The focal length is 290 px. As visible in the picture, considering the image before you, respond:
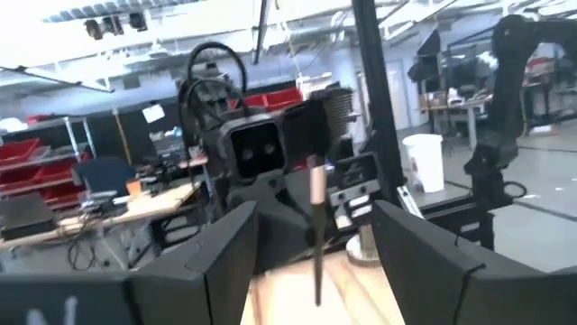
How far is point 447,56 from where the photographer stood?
163.36 inches

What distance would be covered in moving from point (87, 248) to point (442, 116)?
4488 millimetres

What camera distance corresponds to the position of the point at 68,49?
3961 millimetres

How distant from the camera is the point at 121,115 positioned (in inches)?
163.79

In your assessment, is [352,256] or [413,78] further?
[413,78]

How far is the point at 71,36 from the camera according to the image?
3.810 m

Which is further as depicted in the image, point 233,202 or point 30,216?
point 30,216

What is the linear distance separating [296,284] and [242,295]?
0.491 metres

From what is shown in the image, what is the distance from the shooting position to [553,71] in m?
4.121

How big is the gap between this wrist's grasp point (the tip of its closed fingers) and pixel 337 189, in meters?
0.133

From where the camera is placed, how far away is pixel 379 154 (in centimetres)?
62.5

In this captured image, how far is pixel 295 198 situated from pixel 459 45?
4890 millimetres

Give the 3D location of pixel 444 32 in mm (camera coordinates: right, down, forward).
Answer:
(2188, -1874, 4111)

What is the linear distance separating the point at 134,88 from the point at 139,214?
3.235m

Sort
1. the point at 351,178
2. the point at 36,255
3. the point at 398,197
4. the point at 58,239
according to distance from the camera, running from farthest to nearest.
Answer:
the point at 36,255, the point at 58,239, the point at 398,197, the point at 351,178

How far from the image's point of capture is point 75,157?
149.15 inches

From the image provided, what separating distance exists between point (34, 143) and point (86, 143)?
1.808ft

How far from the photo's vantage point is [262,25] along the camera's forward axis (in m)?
4.286

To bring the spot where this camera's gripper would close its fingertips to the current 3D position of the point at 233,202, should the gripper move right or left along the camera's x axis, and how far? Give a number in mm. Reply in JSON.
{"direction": "left", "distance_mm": 50}

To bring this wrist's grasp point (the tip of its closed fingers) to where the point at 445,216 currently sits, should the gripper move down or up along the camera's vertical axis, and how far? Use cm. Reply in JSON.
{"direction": "down", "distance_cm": 9.5}

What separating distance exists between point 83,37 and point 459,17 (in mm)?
5167

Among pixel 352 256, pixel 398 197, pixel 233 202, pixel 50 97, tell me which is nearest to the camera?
pixel 233 202

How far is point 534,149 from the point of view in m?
4.034

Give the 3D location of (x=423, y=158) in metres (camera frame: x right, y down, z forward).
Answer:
(1.442, -0.072, 3.171)

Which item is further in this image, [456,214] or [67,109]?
[67,109]

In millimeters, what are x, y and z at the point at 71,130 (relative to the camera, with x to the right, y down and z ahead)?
(-2958, -466, 3900)

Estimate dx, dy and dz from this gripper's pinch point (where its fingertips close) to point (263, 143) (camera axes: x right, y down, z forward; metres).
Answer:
(-0.032, -0.037, 0.124)
